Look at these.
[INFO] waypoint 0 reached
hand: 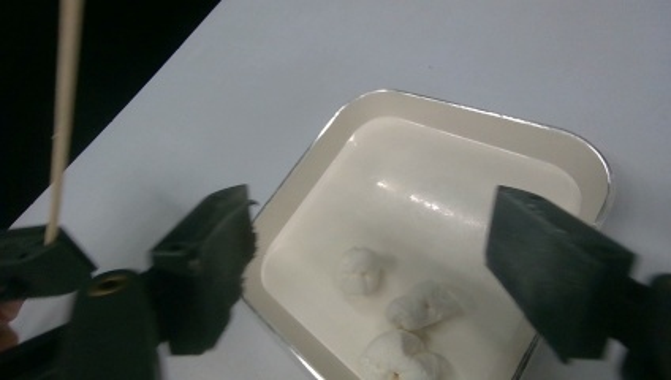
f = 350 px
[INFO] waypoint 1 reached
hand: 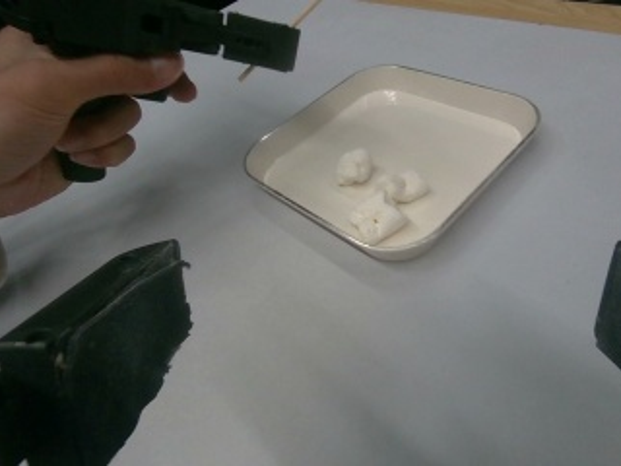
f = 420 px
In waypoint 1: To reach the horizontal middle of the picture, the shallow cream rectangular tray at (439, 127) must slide left.
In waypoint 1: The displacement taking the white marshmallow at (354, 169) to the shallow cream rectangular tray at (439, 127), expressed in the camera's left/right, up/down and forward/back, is 5.9 centimetres to the right, 3.4 centimetres up and 3.0 centimetres forward.
